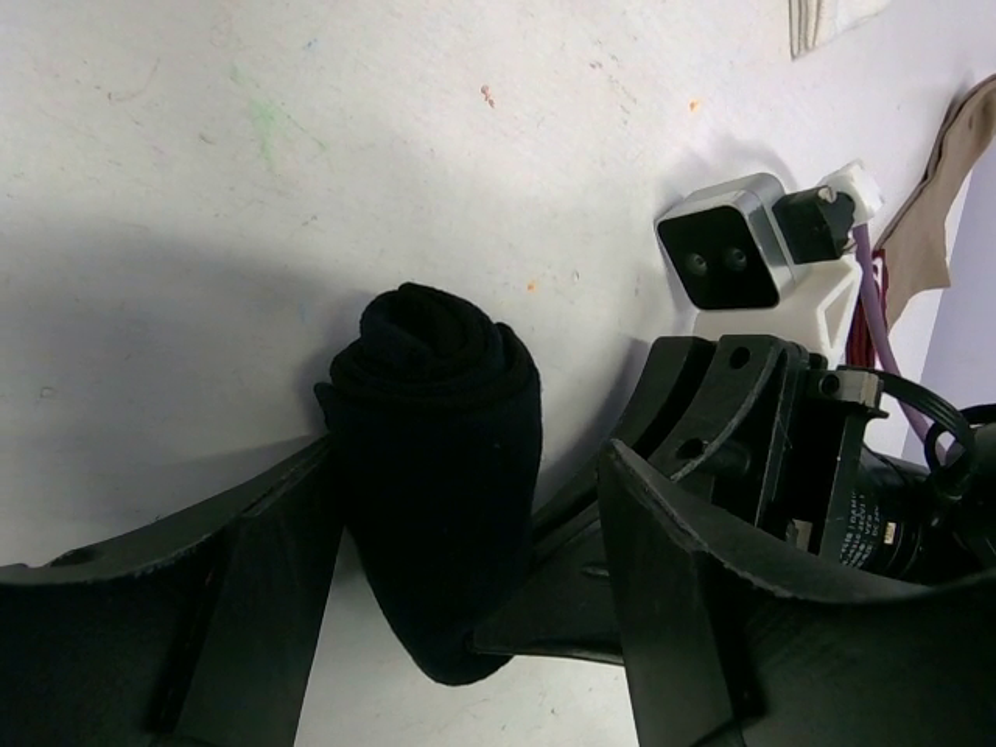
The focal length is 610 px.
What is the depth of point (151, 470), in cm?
12.4
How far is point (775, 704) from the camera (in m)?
0.060
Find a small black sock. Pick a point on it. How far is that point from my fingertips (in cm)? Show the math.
Where the fingertips would meet: pixel (471, 450), depth ≈ 14.9 cm
Small black sock: pixel (430, 400), depth ≈ 12.6 cm
Ahead = object depth - fingertip depth = 12.6 - 14.9 = -2.3 cm
Right of the fingertips ≈ -0.8 cm
Down from the fingertips ≈ -1.3 cm
Total distance = √(ahead² + right² + down²) = √((-2.3)² + (-0.8)² + (-1.3)²) = 2.8 cm
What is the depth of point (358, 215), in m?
0.146
